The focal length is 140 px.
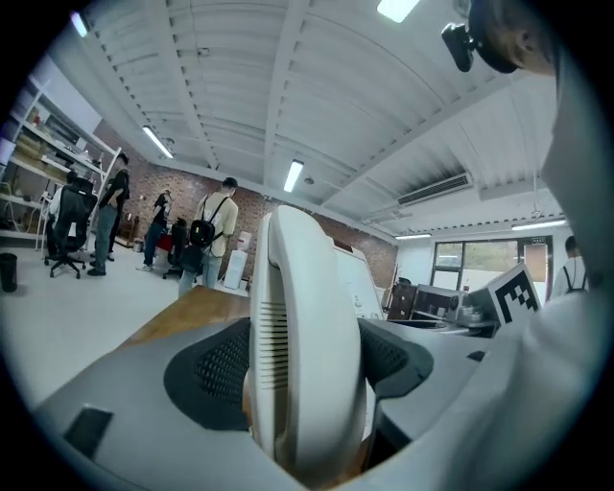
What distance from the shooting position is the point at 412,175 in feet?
6.38

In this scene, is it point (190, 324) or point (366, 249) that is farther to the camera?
point (366, 249)

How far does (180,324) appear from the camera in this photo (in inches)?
11.77

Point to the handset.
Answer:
(305, 344)

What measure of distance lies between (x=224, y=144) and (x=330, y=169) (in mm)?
2154

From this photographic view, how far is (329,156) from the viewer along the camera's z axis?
2184 millimetres

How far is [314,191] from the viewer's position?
350.0 cm

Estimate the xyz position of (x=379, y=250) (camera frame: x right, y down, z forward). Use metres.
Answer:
(2.383, 0.223, 4.437)

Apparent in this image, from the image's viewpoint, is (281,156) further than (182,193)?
No

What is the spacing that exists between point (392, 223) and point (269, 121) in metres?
4.01

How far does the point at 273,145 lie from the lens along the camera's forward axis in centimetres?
216.1

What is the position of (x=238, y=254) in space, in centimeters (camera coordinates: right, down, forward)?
(-155.5, 24.3, 310.3)

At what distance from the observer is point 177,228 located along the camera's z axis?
7.034 ft

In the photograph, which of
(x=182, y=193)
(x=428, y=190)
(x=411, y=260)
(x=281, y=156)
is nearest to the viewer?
(x=428, y=190)

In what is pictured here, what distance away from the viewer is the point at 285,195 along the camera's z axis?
147.91 inches

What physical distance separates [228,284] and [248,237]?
46.62 inches

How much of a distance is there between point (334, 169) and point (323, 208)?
1570mm

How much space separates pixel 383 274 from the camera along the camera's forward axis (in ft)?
14.50
